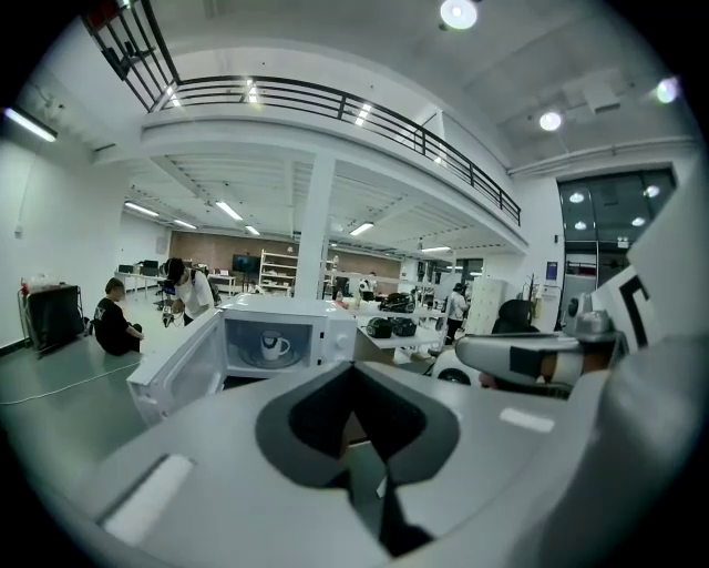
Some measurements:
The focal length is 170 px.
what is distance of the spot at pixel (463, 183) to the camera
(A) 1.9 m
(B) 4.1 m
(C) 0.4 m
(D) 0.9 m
(A) 1.9 m
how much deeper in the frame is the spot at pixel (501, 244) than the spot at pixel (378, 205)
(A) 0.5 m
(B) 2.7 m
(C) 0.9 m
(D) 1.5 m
(C) 0.9 m
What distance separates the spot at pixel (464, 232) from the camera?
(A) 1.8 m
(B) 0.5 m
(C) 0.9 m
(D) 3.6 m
(D) 3.6 m
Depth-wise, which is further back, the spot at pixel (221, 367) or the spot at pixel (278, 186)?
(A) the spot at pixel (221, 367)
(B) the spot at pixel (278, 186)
(B) the spot at pixel (278, 186)
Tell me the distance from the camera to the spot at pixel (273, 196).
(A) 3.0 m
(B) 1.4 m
(A) 3.0 m
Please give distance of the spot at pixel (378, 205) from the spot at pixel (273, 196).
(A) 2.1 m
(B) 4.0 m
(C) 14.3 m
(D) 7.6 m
(A) 2.1 m
